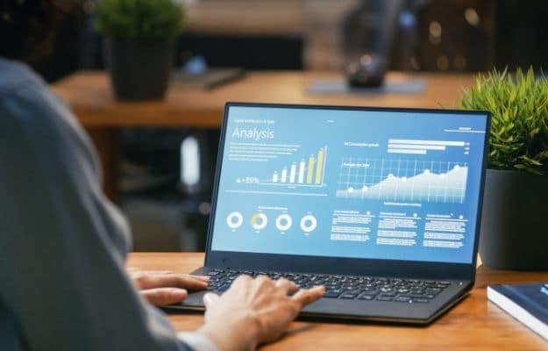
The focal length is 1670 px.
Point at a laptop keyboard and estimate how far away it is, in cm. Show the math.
Location: (345, 286)
Edges: (208, 274), (450, 284)
Size in the image = √((450 - 208)² + (284 - 274)²) = 242 px
Real size ≈ 28.7 cm
Depth = focal length × real size / size in the image = 1670 × 28.7 / 242 = 198.1 cm
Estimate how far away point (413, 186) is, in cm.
203.1
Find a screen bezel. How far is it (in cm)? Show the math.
Location: (344, 262)
Edges: (209, 223), (480, 220)
Size in the image = √((480 - 209)² + (223 - 220)²) = 271 px
Real size ≈ 32.9 cm
Depth = focal length × real size / size in the image = 1670 × 32.9 / 271 = 202.7 cm
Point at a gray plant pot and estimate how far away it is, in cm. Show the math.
Location: (139, 68)
Edges: (106, 60), (170, 73)
Size in the image = √((170 - 106)² + (73 - 60)²) = 65 px
Real size ≈ 12.6 cm
Depth = focal length × real size / size in the image = 1670 × 12.6 / 65 = 323.7 cm
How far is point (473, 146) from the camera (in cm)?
202.4
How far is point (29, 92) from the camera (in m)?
1.65
